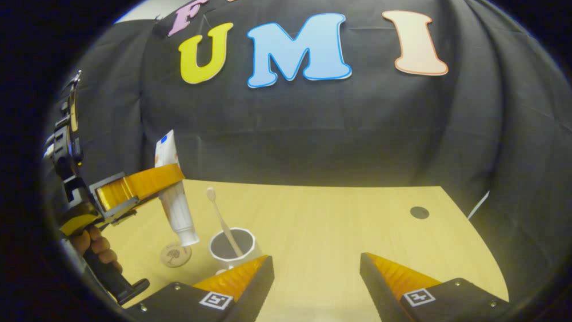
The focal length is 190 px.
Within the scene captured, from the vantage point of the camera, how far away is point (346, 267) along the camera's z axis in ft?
0.862

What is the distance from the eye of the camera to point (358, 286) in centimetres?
21.7

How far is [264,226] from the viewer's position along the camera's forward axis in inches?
16.46

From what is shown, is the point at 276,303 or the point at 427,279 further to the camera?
the point at 276,303

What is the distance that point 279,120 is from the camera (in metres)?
0.597

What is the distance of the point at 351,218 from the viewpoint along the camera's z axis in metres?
0.402

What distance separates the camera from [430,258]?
221 millimetres

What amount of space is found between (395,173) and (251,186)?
488mm

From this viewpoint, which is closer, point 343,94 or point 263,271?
point 263,271

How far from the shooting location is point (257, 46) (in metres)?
0.534

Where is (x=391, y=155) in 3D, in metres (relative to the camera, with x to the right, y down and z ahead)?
(0.319, -0.024, 0.497)

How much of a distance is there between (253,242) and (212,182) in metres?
0.495

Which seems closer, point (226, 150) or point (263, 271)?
point (263, 271)

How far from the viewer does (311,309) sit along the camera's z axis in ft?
0.621

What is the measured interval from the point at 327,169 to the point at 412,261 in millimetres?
416

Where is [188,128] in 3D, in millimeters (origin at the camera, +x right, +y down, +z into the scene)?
(-448, -171, 744)

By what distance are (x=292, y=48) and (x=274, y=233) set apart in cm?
61.5

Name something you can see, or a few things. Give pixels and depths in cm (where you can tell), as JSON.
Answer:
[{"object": "round brown coaster", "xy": [175, 255], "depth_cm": 31.2}, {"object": "toothbrush", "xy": [231, 238]}, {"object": "light wooden desk", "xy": [340, 224], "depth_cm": 38.8}]
